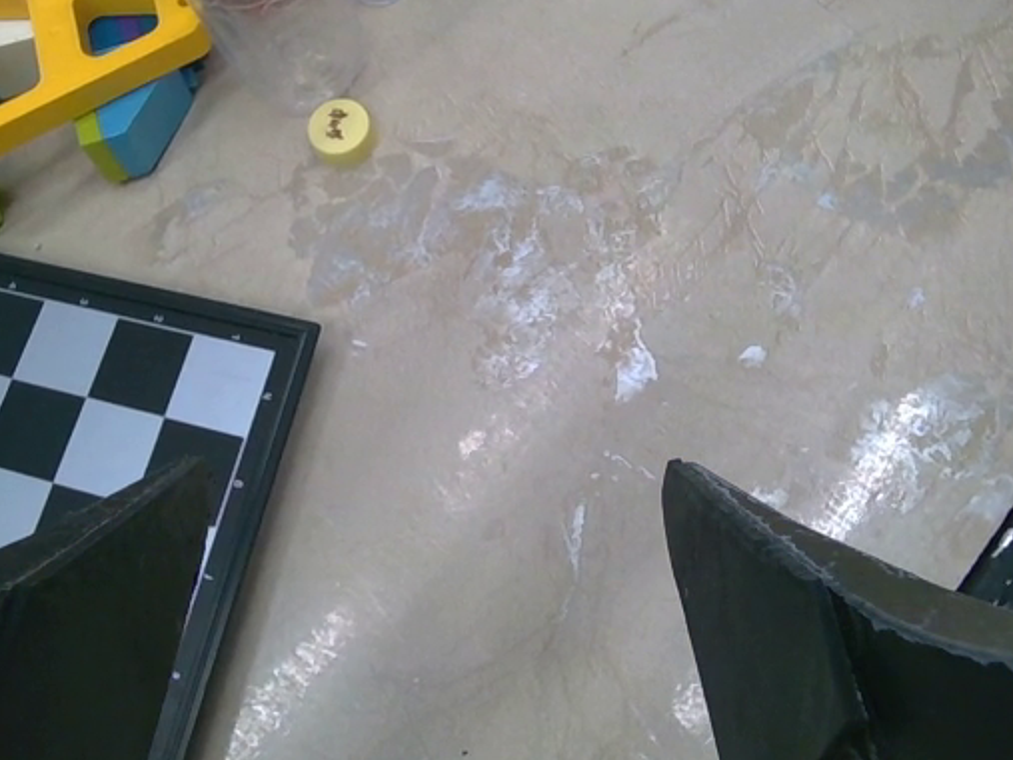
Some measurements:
Question: Suppose the image is cut down the middle and the two halves trade places. Would the yellow cap at pixel (x=340, y=131) then sit in the right-hand half?
Answer: yes

Question: To put the yellow cap at pixel (x=340, y=131) at the image centre by sliding the object itself, should it move left or right?
Answer: right

